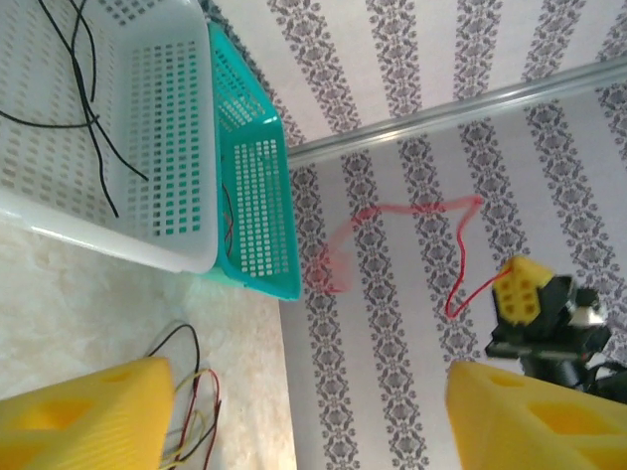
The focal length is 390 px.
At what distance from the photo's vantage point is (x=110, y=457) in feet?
0.22

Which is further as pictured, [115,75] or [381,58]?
[381,58]

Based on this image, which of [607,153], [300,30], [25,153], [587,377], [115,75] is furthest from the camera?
[607,153]

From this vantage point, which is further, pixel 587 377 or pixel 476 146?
pixel 476 146

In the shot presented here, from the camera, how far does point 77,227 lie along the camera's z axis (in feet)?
0.77

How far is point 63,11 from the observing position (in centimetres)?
38.8

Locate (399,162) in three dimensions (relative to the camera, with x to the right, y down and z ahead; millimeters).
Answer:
(195, -164, 888)

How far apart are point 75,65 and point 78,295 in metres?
0.23

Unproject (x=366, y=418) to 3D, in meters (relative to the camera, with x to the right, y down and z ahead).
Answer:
(0.106, 0.369, 0.782)

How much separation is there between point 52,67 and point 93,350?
0.27 m

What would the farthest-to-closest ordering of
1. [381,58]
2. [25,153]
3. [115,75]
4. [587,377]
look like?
[381,58], [115,75], [587,377], [25,153]

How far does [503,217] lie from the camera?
0.80 m

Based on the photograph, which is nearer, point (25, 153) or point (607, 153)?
point (25, 153)

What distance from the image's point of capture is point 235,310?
630mm

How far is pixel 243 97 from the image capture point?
65.1cm

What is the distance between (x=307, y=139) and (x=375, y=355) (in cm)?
50.5

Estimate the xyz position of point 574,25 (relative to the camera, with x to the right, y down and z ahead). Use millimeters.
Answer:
(453, -363, 680)

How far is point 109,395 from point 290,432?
75.1 centimetres

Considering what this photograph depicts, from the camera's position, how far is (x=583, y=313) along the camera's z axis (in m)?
0.41

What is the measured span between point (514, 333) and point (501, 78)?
60.2 cm

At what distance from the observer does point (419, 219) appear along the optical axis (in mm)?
846

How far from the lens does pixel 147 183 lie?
0.41m

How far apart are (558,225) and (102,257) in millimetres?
784
